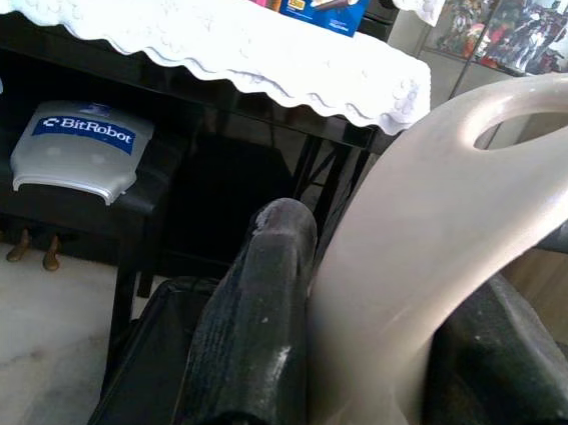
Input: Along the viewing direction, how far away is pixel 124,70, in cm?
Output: Somewhere near 55.4 centimeters.
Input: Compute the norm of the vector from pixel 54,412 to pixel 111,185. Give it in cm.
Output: Estimated: 47.7 centimeters.
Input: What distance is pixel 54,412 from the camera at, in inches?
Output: About 29.3 inches.
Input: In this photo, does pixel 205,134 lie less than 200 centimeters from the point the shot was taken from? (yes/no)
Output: yes
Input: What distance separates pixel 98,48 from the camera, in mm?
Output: I'd say 537 millimeters.
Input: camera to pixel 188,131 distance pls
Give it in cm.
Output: It's 80.8 centimeters away.
